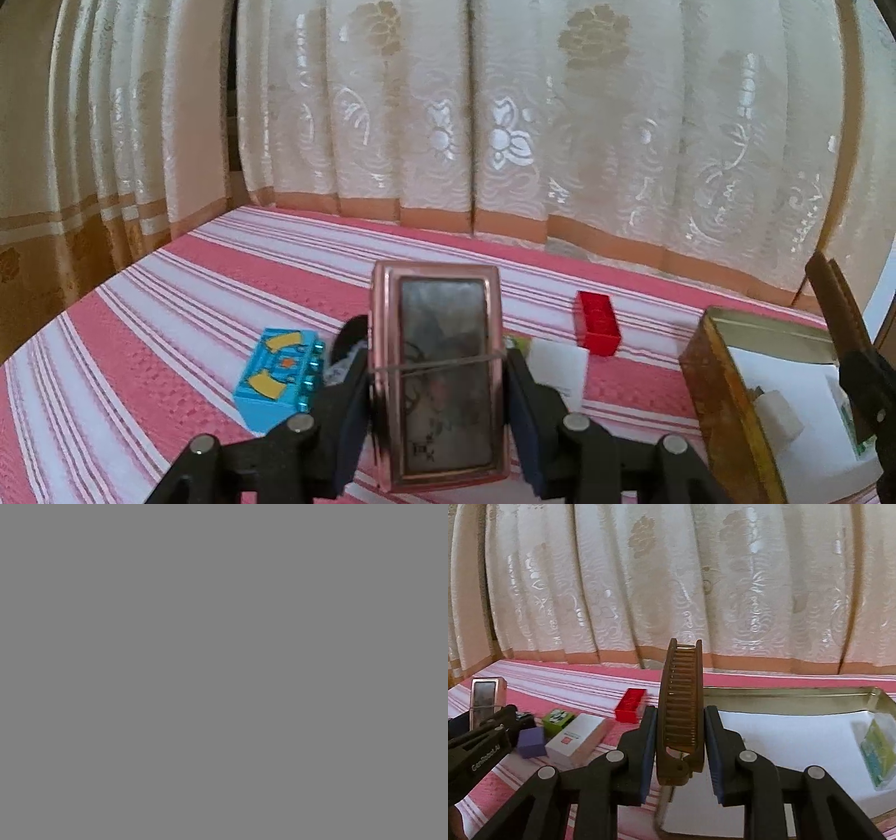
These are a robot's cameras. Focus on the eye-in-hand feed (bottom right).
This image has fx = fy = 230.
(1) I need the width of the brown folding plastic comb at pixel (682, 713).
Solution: 0.022 metres
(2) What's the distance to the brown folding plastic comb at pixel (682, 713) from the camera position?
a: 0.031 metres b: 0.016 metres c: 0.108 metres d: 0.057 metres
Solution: c
